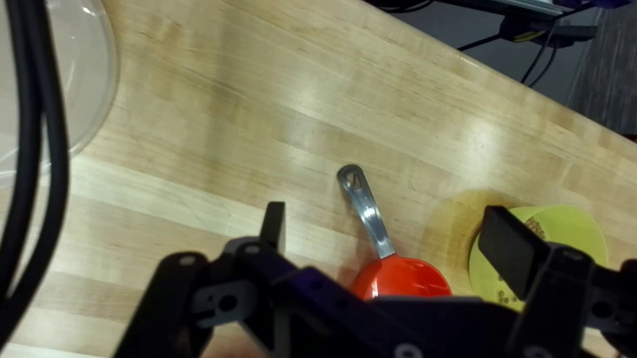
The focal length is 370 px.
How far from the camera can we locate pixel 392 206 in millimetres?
308

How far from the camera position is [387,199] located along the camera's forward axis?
306 mm

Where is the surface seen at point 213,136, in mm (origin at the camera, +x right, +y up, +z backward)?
(-76, 30, -262)

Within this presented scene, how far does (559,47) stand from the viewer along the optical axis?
585 mm

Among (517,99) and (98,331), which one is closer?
(98,331)

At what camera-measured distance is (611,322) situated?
0.375 feet

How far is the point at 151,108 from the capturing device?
249 mm

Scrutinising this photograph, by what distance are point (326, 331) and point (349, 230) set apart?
0.725 ft

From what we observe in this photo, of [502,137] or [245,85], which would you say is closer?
[245,85]

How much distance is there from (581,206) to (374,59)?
262 mm

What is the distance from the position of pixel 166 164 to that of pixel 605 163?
16.25 inches

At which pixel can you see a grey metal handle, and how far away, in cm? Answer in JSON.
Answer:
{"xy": [368, 214], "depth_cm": 28.3}

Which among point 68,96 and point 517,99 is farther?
point 517,99

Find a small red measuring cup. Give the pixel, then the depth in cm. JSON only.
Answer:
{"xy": [405, 278], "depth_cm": 29.0}

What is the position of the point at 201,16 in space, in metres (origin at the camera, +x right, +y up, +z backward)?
(-0.081, 0.112, -0.252)

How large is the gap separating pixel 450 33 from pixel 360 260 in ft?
3.726

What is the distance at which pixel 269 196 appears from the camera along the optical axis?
27.8cm

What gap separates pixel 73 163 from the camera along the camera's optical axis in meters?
0.238

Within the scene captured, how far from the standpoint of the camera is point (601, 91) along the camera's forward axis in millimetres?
1661
